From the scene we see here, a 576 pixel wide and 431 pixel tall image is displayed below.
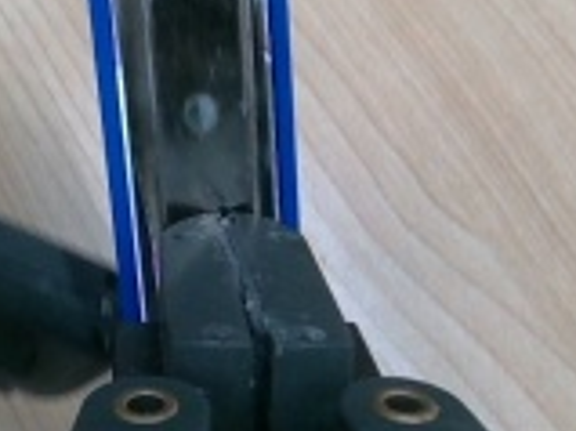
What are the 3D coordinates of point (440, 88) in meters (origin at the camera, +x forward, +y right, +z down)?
(0.214, 0.038, -0.033)

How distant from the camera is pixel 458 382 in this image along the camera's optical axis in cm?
17.5

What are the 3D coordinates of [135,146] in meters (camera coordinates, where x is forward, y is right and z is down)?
(0.104, -0.021, -0.009)

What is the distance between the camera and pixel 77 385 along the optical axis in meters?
0.125

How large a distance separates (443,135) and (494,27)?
1.61 inches

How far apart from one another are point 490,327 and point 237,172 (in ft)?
0.321

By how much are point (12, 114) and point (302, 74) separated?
76 mm

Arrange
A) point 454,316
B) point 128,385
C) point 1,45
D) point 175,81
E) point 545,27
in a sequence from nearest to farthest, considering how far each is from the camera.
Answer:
point 128,385 → point 175,81 → point 454,316 → point 1,45 → point 545,27

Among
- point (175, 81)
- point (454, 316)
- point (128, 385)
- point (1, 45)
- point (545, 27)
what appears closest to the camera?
point (128, 385)

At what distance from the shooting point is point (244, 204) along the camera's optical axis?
10.6 cm

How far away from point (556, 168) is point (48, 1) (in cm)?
13.9

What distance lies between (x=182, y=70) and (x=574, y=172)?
132 millimetres

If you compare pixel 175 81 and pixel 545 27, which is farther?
pixel 545 27

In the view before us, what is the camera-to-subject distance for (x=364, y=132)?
0.204 metres

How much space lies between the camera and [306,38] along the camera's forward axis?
21.7 centimetres

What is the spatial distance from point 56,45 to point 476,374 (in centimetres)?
13.3

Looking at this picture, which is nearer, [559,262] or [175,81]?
[175,81]

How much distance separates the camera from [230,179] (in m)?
0.104

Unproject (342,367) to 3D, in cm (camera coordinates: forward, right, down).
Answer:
(7.7, 0.5, 1.5)

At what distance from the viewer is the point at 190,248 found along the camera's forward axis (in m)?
0.093

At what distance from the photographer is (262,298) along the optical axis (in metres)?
0.084

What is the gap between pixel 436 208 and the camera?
0.196m

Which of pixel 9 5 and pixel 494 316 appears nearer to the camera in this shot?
pixel 494 316
